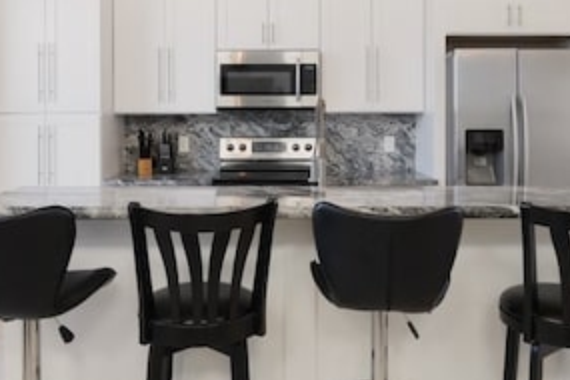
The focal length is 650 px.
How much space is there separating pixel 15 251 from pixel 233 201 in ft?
2.48

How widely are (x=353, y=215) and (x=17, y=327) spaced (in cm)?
139

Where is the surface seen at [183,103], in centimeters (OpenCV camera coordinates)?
(-72, -62, 450)

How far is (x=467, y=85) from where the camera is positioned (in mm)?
4201

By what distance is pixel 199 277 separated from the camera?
2.01 m

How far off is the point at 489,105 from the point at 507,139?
0.24 m

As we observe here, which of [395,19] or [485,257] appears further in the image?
[395,19]

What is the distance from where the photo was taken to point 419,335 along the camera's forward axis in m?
2.46

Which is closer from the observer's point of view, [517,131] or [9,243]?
[9,243]

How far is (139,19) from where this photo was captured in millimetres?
4402

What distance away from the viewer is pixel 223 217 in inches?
75.4

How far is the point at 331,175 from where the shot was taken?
486 centimetres

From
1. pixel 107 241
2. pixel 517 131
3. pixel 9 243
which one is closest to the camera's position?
pixel 9 243

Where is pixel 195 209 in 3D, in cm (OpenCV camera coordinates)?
(-30, 6, 216)

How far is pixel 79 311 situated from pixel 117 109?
2295mm

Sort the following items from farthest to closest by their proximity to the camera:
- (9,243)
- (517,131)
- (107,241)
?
1. (517,131)
2. (107,241)
3. (9,243)

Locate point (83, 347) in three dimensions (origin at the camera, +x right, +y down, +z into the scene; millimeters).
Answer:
(-751, 569, 2497)

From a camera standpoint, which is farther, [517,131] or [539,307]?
[517,131]

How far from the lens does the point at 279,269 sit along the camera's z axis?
8.22 feet

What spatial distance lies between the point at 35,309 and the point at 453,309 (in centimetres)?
148

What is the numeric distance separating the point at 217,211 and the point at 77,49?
102 inches

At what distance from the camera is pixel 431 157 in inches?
176

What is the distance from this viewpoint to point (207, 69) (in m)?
4.46
